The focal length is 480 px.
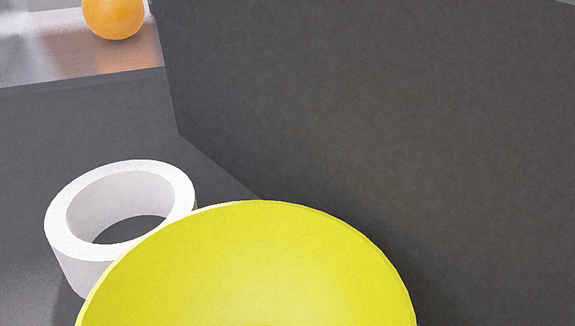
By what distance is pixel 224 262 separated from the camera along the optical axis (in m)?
0.326

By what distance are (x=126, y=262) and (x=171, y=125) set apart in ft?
0.804

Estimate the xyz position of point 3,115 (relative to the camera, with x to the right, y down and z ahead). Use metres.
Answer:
(-0.313, -0.053, 0.532)

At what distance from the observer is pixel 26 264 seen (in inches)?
14.42

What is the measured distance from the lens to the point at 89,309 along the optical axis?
258mm

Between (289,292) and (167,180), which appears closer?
(289,292)

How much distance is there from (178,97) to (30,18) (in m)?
0.408

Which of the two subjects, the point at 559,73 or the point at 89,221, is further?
the point at 89,221

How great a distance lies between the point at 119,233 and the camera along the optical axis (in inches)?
15.33

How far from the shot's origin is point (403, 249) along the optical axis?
0.975 feet

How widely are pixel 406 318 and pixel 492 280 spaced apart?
0.161ft

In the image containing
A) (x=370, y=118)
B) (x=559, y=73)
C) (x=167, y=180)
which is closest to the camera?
(x=559, y=73)

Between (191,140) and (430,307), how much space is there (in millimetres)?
279

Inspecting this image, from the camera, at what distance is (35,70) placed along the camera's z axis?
58.6cm

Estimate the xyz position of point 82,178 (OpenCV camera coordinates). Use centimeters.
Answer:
(-15.6, 1.2, 36.9)

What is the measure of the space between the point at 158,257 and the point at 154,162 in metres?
0.101

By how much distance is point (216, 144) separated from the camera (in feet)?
1.436

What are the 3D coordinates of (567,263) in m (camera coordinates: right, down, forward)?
(0.123, 0.044, 0.213)

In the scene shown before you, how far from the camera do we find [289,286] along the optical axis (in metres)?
0.325

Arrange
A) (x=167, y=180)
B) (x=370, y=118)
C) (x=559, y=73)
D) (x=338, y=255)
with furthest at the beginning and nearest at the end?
(x=167, y=180), (x=338, y=255), (x=370, y=118), (x=559, y=73)

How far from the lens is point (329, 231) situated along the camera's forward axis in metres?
0.308

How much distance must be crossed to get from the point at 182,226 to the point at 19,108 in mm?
345
